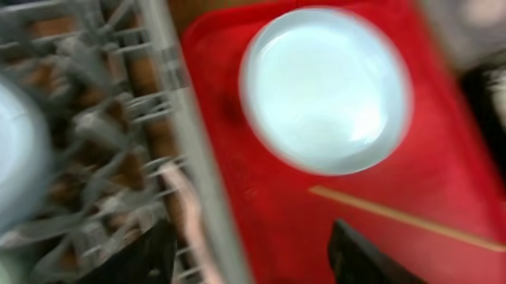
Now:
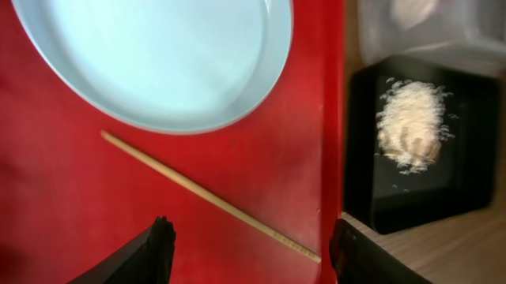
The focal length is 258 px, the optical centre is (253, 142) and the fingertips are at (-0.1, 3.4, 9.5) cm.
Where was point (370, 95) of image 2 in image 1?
[481, 92]
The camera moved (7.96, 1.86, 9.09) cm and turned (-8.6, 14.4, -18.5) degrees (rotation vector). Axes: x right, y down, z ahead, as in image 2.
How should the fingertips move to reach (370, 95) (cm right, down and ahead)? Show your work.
Match in image 1: (481, 92)
Lens distortion: small, but the parallax is too slight for a reliable depth
Estimated depth ≈ 25.6 cm
Right of the camera ≈ 11.7 cm
Down from the camera ≈ -4.8 cm
From the fingertips = (right, down, depth) - fingertips = (11.7, -4.8, 25.6) - (-0.1, 3.4, 9.5) = (11.8, -8.2, 16.1) cm
Between the fingers? no
